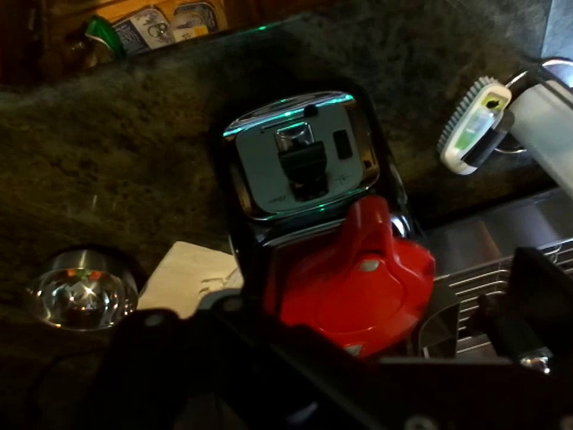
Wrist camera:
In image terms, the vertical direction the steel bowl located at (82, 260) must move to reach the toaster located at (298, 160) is up.
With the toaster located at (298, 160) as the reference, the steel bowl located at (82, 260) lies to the left in the picture.
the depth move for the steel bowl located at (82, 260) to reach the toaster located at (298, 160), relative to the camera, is closer
